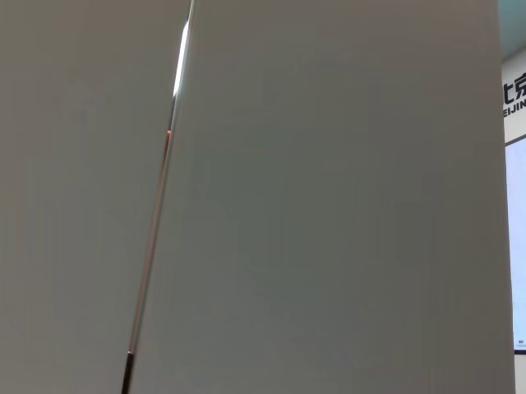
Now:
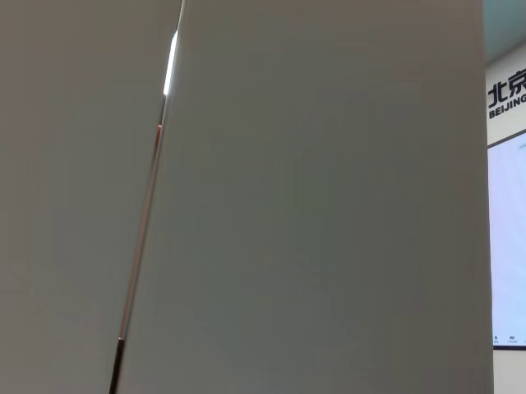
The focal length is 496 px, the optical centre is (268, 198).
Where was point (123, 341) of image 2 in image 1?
[133, 355]
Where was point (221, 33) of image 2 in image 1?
[232, 30]
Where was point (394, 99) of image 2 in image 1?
[411, 99]
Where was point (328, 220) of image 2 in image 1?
[344, 224]
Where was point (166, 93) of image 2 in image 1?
[176, 93]
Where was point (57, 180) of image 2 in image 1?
[63, 185]
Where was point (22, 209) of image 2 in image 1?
[27, 215]
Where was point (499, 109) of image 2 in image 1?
[505, 111]
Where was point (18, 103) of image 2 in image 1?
[22, 104]
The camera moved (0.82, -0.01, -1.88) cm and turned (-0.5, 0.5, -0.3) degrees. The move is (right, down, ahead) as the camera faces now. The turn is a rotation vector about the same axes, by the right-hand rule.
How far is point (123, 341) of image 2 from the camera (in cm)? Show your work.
Same point in image 1: (133, 355)
Lens distortion: small
Without the rotation = (133, 355) rotated by (0.5, -0.5, 0.3) degrees = (128, 350)
Shift in y = 350 - 341 = 9 px, too small to triangulate
Estimated depth ~ 37.1 cm
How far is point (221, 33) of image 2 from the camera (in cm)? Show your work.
Same point in image 1: (232, 30)
Lens distortion: small
Without the rotation = (232, 30) rotated by (0.5, -0.5, 0.3) degrees = (228, 25)
Shift in y = 25 - 33 = -8 px, too small to triangulate
Estimated depth ~ 45.9 cm
